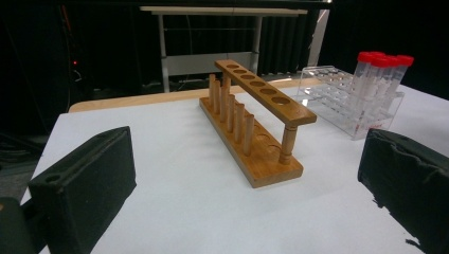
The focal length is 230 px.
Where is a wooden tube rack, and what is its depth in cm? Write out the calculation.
Location: (268, 165)
Edge pixels: (233, 156), (277, 89)
Size in pixels = √((277 - 233)² + (156 - 89)²) = 80 px
Actual size ≈ 10.7 cm
Depth = focal length · actual size / size in pixels = 230 · 10.7 / 80 = 30.8 cm
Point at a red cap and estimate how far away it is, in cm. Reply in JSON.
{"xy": [406, 59], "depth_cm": 32.7}
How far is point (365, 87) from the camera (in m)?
0.342
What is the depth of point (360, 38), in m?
1.388
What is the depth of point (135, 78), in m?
1.640
